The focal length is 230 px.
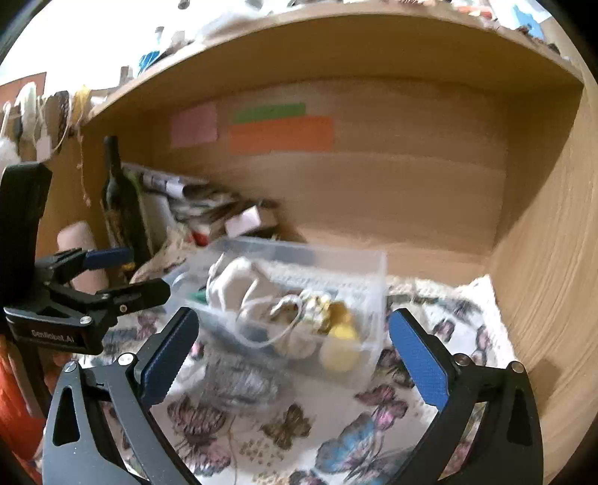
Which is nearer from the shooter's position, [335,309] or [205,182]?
[335,309]

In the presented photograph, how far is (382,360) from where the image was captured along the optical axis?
211 millimetres

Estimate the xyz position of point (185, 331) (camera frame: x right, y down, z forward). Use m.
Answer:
(-0.048, 0.037, 0.089)

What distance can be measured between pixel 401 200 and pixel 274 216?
227 millimetres

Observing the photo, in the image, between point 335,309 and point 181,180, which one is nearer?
point 335,309

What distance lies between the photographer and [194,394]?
16.9 centimetres

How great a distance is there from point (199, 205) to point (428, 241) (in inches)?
15.33

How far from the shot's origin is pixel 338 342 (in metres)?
0.160

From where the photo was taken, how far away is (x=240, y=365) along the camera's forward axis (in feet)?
0.647

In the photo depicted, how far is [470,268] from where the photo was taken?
33.2 centimetres

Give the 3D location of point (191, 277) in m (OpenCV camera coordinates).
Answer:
(-0.135, 0.039, 0.280)

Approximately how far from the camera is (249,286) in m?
0.207

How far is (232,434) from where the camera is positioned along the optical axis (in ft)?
0.454

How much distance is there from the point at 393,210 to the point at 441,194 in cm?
8.8

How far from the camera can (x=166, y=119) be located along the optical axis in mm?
410

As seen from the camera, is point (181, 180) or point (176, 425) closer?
point (176, 425)

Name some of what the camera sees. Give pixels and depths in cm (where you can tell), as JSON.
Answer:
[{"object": "blurred clear bag", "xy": [239, 381]}, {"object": "wooden shelf", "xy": [430, 257], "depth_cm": 35.7}, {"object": "round yellow soft ball", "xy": [338, 356], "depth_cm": 16.7}, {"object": "clear plastic storage box", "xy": [378, 284]}, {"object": "butterfly-print cloth", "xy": [284, 429], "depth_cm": 14.7}]

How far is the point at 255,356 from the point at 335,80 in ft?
1.280
